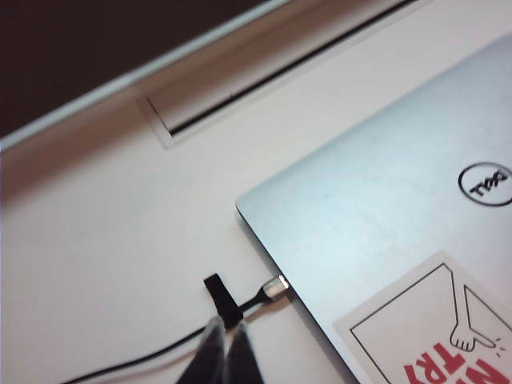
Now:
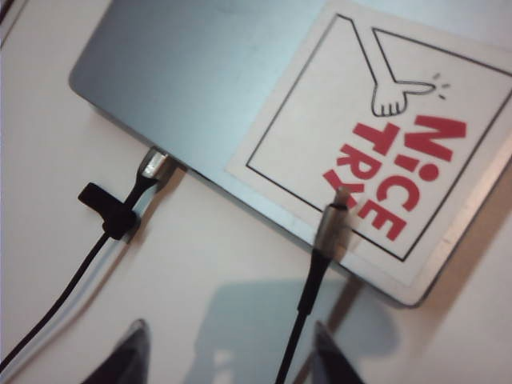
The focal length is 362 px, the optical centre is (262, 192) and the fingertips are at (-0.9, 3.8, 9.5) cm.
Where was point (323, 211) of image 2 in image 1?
out of view
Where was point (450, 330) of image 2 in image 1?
out of view
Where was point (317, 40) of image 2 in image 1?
[426, 272]
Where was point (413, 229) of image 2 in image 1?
out of view
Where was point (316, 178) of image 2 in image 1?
[398, 365]
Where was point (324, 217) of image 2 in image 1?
out of view
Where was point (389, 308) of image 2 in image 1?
out of view
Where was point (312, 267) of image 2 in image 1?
out of view
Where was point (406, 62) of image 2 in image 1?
[480, 319]
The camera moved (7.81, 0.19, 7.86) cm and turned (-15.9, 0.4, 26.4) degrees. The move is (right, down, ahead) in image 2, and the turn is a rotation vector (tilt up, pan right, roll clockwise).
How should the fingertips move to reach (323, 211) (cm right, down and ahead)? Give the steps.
In image 1: out of view, so can't triangulate
Estimated depth ≈ 13.3 cm
Right of the camera = (x - centre x) * depth / focal length = (323 - 262) * 13.3 / 362 = 2.2 cm
Down from the camera = (y - centre y) * depth / focal length = (211 - 192) * 13.3 / 362 = 0.7 cm
From the fingertips = (right, down, depth) - fingertips = (2.2, 0.7, 13.3) - (-0.9, 3.8, 9.5) = (3.1, -3.1, 3.8) cm
Is that point where the fingertips would close? no
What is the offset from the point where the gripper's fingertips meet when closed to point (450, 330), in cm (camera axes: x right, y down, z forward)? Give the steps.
In image 1: out of view, so can't triangulate
Estimated depth ≈ 13.6 cm
Right of the camera = (x - centre x) * depth / focal length = (450 - 262) * 13.6 / 362 = 7.1 cm
Down from the camera = (y - centre y) * depth / focal length = (330 - 192) * 13.6 / 362 = 5.2 cm
From the fingertips = (right, down, depth) - fingertips = (7.1, 5.2, 13.6) - (-0.9, 3.8, 9.5) = (8.0, 1.4, 4.1) cm
Is that point where the fingertips would close? no
